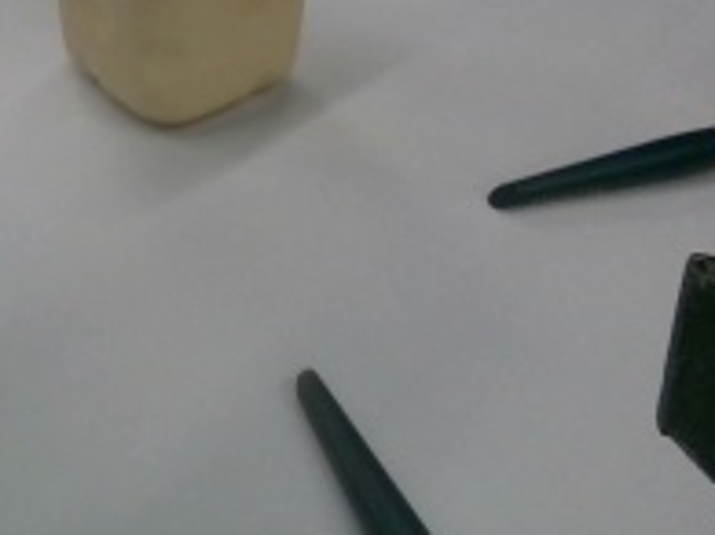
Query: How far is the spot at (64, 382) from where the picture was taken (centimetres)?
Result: 22.2 centimetres
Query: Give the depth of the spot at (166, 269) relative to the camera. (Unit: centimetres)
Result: 25.9 centimetres
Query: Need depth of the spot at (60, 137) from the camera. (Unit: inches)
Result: 11.7 inches
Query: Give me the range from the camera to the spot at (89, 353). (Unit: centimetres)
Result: 23.0 centimetres
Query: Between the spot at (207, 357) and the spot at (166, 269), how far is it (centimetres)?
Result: 3.9 centimetres
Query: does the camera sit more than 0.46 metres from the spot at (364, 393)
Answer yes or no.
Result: no
